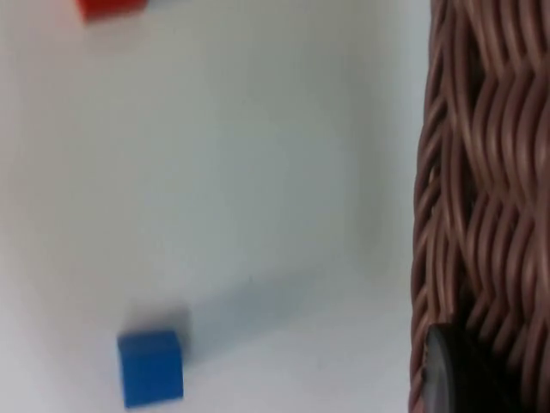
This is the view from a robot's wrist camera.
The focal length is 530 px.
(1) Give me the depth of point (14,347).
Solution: 26.5cm.
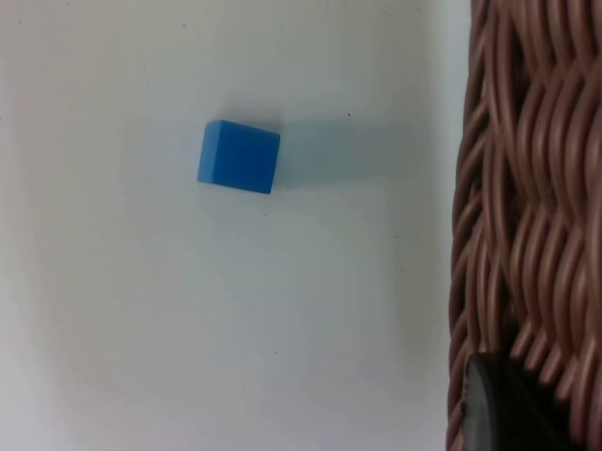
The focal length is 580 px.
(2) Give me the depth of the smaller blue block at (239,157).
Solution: 26.2cm.
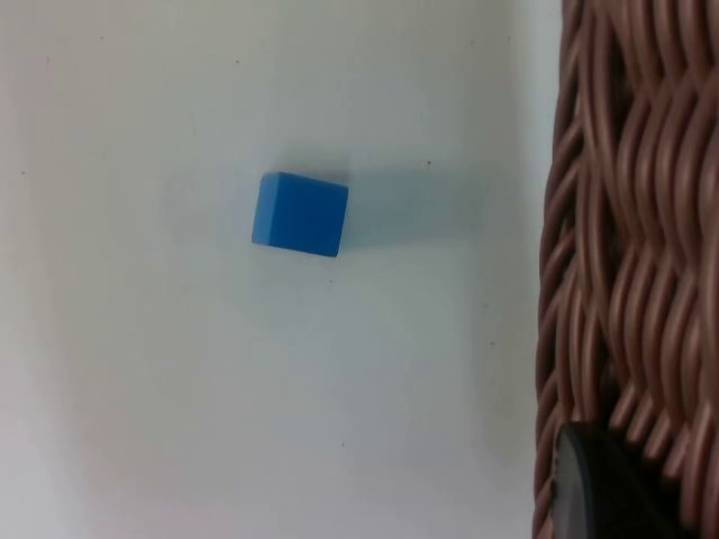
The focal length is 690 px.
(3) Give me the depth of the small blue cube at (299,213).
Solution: 26.7cm.
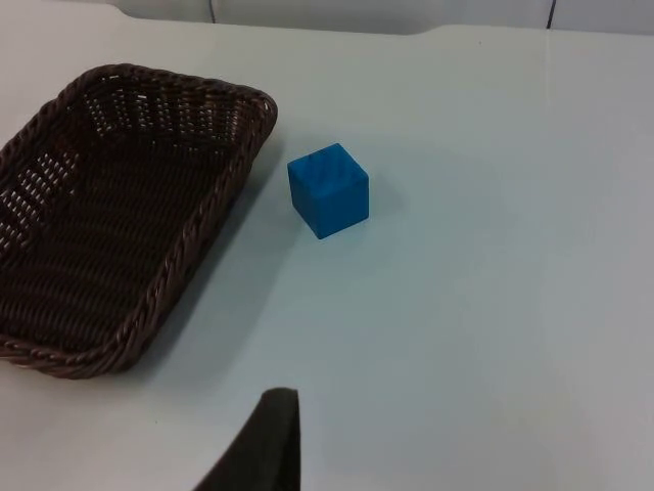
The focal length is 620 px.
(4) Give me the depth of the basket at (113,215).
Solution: 52.2cm.
